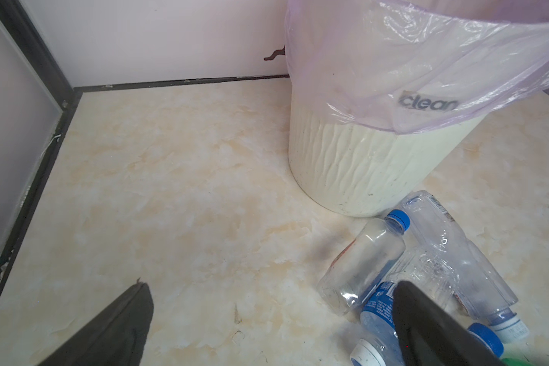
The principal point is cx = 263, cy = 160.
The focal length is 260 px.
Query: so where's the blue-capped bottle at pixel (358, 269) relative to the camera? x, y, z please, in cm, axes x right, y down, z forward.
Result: 10.7, 13.3, 31.1
